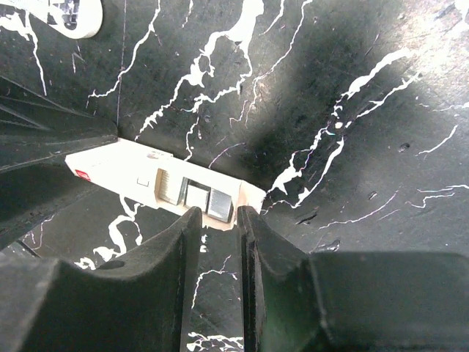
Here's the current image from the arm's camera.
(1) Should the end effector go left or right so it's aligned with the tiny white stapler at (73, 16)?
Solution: left
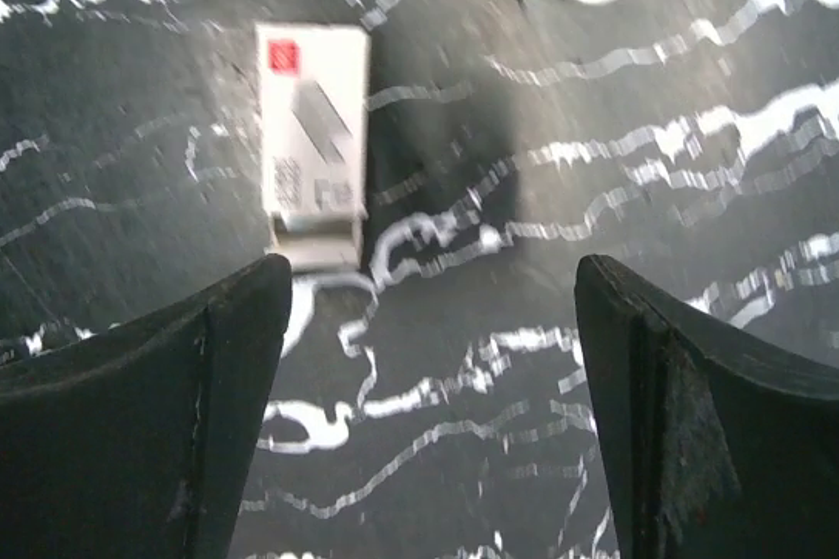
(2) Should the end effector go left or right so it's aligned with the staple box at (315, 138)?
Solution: left
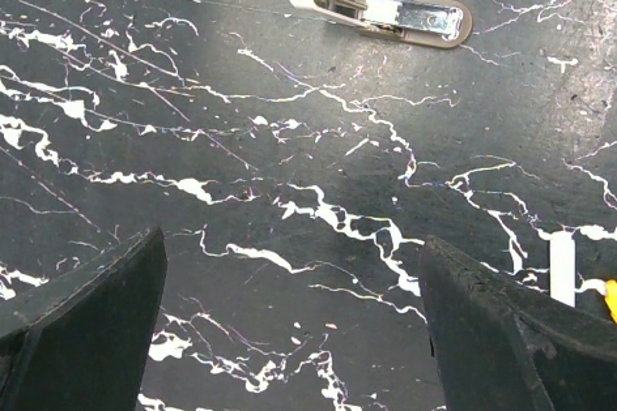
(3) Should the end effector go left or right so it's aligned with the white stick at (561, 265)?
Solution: right
